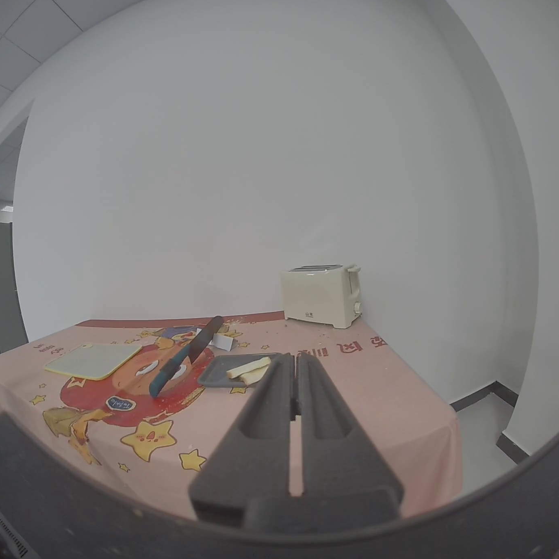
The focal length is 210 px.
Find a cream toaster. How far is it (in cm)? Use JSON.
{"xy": [315, 293], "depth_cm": 58.7}
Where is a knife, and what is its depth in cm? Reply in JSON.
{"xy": [193, 349], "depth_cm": 41.4}
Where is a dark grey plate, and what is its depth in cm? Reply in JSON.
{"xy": [212, 377], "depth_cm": 35.5}
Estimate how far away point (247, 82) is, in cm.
74.7
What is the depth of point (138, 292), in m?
0.75
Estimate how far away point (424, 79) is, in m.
0.76
